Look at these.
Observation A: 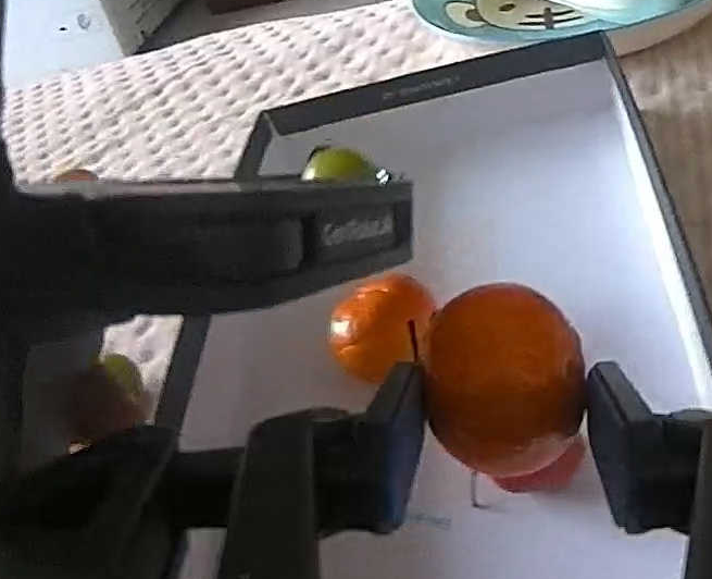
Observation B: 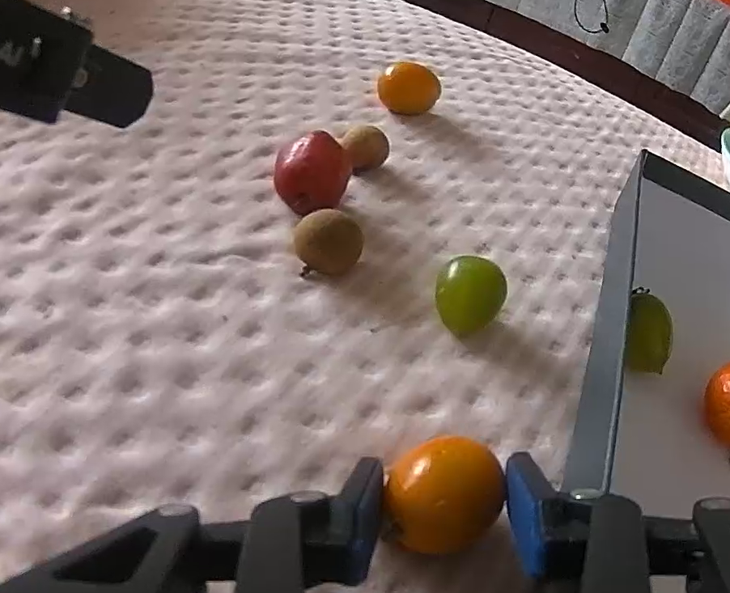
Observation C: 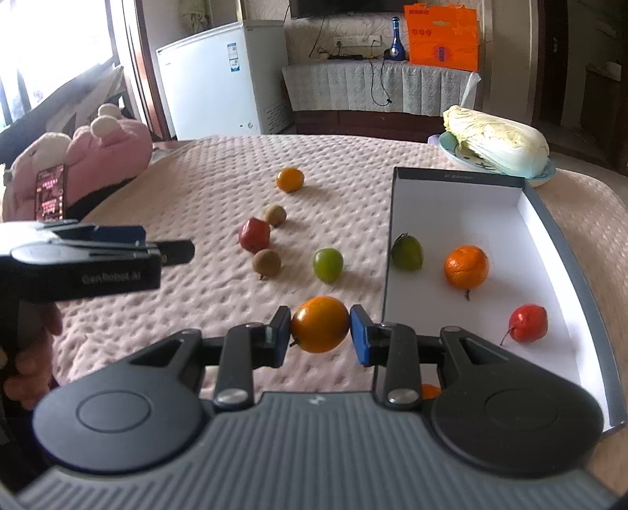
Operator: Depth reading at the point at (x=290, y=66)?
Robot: roughly 164.9cm
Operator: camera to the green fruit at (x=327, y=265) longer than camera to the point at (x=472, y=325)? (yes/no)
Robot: yes
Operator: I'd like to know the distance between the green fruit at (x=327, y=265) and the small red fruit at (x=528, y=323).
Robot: roughly 17.0cm
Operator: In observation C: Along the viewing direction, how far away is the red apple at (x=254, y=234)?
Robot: roughly 28.7cm
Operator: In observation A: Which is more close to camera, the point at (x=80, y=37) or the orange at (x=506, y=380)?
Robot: the orange at (x=506, y=380)
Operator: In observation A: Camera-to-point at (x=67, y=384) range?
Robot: roughly 15.9cm
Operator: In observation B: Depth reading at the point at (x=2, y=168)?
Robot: roughly 24.5cm
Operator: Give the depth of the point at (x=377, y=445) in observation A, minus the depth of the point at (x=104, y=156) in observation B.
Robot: -16.1cm
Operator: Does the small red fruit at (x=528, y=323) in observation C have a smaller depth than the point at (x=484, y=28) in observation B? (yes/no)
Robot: yes
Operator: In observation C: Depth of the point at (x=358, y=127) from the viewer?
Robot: roughly 174.2cm
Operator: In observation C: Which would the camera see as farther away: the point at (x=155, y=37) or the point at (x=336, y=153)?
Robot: the point at (x=155, y=37)
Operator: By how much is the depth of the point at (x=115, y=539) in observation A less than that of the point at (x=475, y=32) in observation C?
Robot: 98.9cm
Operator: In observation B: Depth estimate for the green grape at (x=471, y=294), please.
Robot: roughly 21.7cm
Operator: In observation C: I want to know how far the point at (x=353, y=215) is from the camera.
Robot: roughly 33.5cm
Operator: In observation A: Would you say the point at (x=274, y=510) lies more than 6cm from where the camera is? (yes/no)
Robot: yes
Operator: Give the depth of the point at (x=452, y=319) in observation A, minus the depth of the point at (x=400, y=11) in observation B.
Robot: -35.9cm
